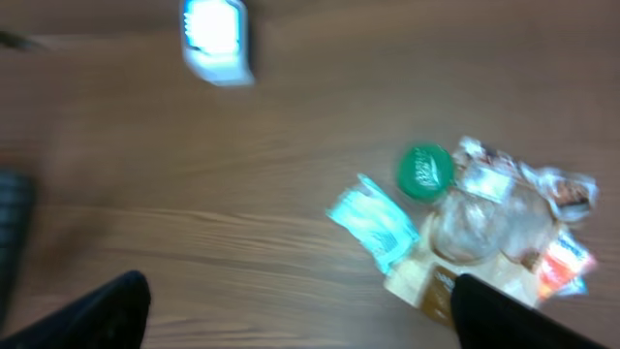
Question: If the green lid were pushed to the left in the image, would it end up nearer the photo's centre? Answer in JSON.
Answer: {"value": "yes"}

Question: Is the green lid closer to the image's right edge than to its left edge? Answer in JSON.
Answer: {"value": "yes"}

